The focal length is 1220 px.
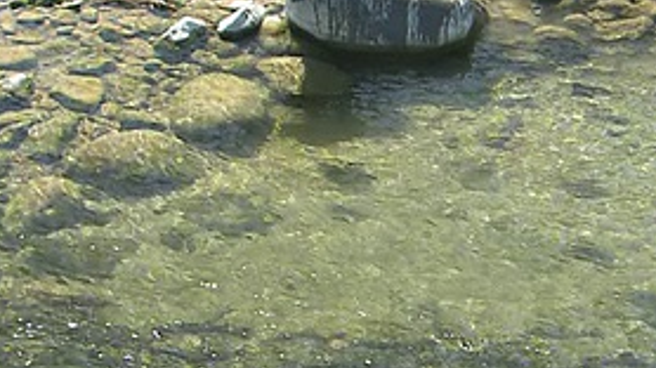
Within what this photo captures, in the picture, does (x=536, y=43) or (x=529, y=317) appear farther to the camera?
(x=536, y=43)

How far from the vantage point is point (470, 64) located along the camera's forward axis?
40.4 ft

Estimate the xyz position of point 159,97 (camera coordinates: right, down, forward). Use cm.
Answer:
(-158, -80, 1134)

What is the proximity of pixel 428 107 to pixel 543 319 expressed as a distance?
314cm

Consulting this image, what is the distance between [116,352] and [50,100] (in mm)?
3686

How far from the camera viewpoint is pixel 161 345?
27.4 ft

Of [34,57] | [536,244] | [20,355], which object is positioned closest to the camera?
[20,355]

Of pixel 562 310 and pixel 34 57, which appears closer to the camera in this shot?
pixel 562 310

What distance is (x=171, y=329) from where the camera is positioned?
8.53m

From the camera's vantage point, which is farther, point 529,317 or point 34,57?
point 34,57

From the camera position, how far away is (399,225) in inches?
386

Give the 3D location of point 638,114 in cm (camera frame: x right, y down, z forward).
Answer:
(288, -65, 1164)

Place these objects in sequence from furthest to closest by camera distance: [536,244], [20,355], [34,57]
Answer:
[34,57], [536,244], [20,355]

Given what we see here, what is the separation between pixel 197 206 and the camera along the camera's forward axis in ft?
32.4

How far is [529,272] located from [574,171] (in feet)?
5.38

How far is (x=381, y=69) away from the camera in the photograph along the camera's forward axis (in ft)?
39.9

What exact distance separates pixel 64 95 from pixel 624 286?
531 centimetres

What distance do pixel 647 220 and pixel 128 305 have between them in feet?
14.2

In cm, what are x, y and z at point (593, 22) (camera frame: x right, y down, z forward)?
(280, -171, 1322)

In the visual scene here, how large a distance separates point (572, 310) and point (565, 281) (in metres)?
0.36

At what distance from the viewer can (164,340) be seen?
8.41 m

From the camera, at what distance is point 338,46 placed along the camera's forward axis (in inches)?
487

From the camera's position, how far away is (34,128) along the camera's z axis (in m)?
10.8
